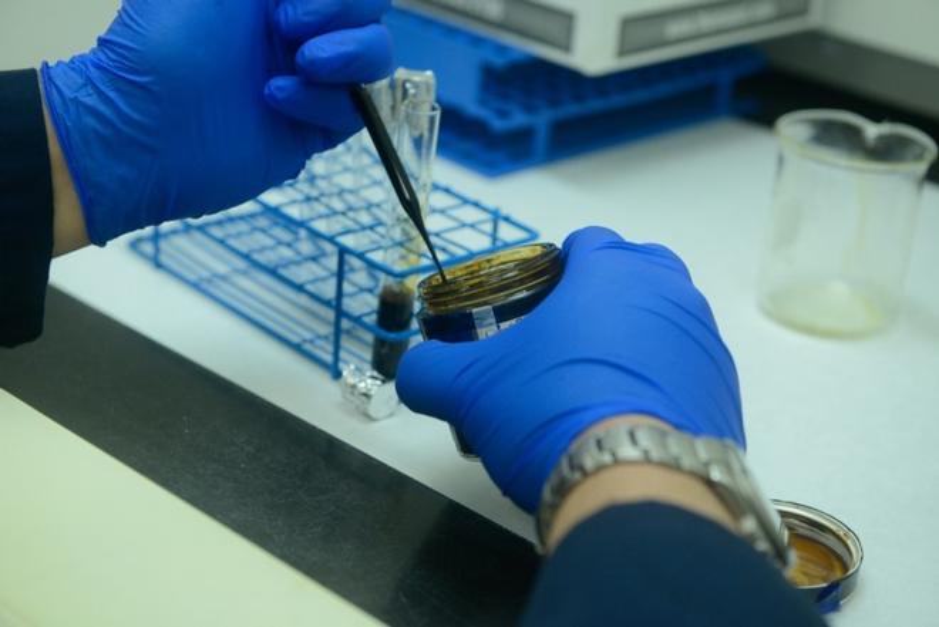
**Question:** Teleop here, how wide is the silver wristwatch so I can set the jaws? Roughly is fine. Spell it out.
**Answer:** Six centimetres

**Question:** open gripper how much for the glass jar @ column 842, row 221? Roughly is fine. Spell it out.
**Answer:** Seven centimetres

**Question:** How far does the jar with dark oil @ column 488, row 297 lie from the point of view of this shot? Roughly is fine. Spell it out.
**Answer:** Seventy-eight centimetres

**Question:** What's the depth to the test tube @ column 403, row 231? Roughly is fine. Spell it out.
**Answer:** Eighty-eight centimetres

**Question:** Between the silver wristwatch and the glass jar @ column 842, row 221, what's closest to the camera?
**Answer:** The silver wristwatch

